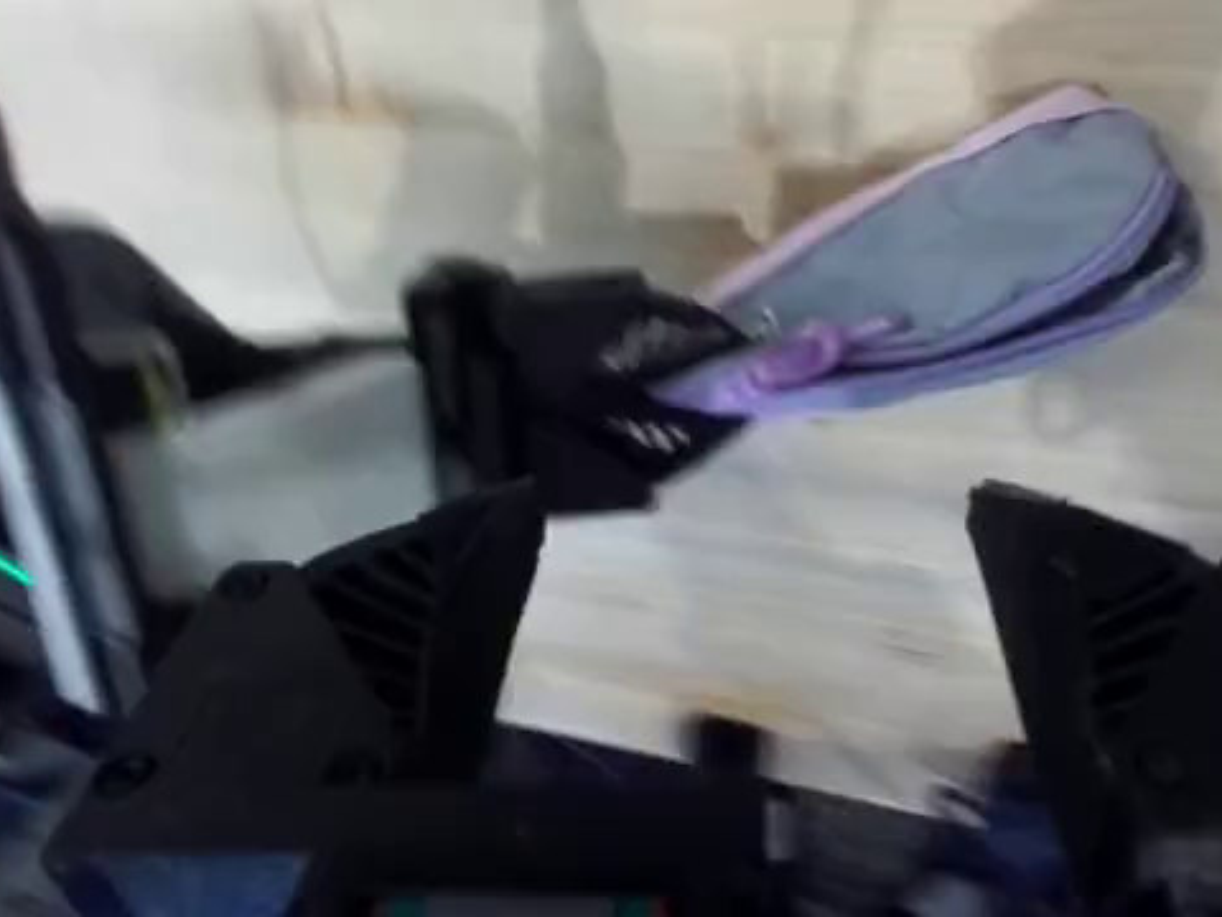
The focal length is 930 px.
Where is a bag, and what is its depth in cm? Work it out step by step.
Pixel: (1022, 245)
Edges: (700, 412), (1170, 168)
Span in the image = sqrt((1170 - 700)^2 + (412 - 168)^2) = 530 px
Real span: about 17.7 cm
Distance = focal length * real span / span in the image = 930 * 17.7 / 530 = 31.1 cm
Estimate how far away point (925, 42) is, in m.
0.358
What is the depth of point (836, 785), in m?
0.539
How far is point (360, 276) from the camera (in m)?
0.462
